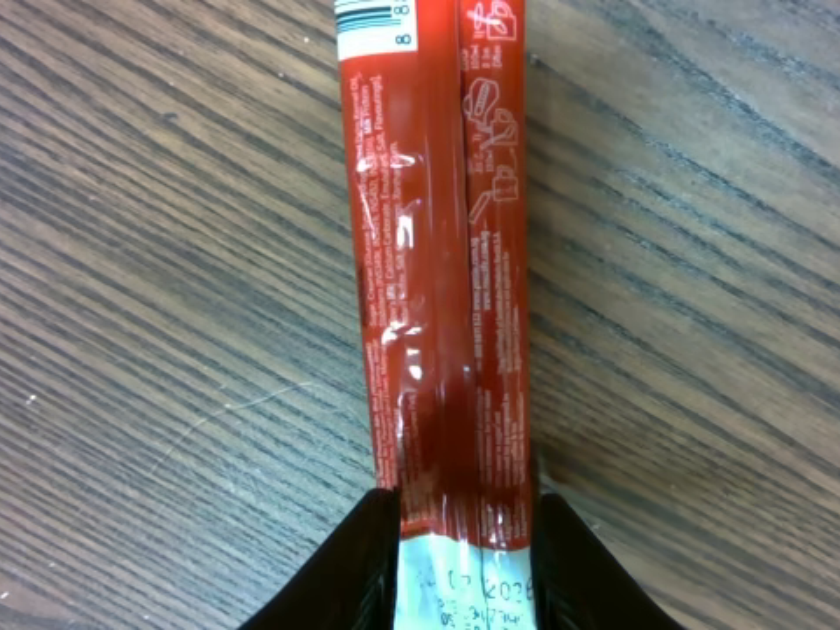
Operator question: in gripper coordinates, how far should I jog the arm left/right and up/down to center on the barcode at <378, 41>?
left by 1.3 centimeters, then up by 7.3 centimeters
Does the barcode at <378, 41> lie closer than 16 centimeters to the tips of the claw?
yes
